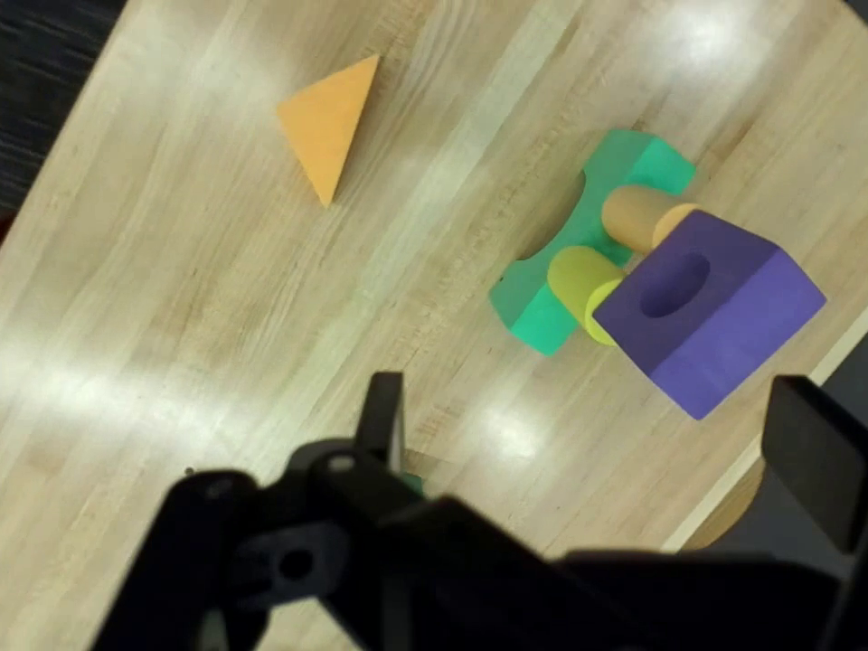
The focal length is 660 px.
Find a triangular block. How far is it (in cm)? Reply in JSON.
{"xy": [329, 127], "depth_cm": 41.2}
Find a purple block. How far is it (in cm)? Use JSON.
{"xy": [709, 317], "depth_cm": 27.9}
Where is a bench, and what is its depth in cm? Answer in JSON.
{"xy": [248, 272], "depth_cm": 47.3}
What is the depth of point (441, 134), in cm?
46.2
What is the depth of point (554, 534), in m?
0.595
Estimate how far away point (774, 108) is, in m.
0.493
